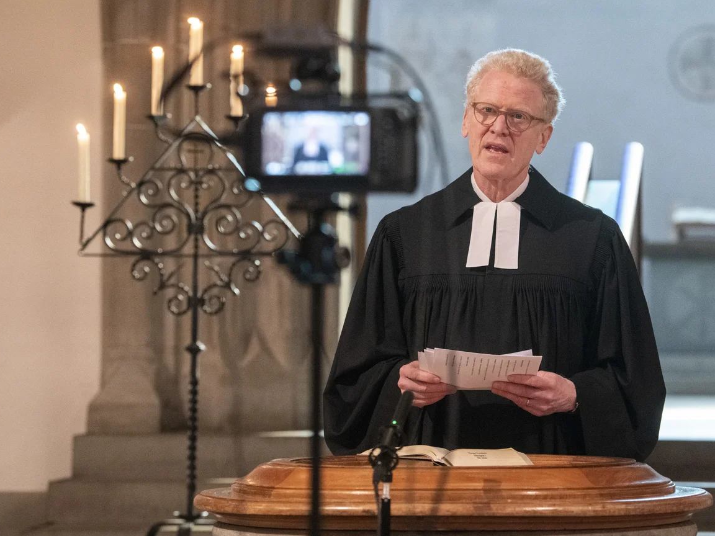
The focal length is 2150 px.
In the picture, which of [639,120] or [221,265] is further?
[639,120]

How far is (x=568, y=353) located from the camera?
5692mm

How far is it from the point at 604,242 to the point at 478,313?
44 centimetres

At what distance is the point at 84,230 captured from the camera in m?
11.9

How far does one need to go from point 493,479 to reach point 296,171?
121 cm

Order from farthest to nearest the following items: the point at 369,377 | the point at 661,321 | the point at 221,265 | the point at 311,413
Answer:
the point at 661,321 → the point at 221,265 → the point at 369,377 → the point at 311,413

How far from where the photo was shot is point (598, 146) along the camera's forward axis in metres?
30.2

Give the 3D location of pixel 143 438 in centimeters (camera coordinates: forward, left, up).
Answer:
(1155, 115, -92)

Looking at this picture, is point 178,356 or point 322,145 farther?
point 178,356

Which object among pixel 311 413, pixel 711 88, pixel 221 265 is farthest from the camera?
pixel 711 88

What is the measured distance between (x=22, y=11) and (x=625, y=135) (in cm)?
1870

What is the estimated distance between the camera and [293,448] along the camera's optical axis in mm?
11531

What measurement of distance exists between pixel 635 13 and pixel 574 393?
2599 centimetres

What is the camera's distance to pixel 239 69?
7972mm

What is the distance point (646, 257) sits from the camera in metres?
22.2

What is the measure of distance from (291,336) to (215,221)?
109 cm

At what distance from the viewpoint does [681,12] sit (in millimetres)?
30538

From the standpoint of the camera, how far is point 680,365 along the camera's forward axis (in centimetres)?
2149

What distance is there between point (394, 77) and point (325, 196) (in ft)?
1.77

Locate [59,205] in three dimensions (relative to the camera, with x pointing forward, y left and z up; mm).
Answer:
(12146, 1686, 353)

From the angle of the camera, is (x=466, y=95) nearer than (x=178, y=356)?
Yes

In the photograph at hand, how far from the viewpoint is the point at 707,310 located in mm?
22677

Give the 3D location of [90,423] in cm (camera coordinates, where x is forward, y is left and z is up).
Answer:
(1189, 148, -86)
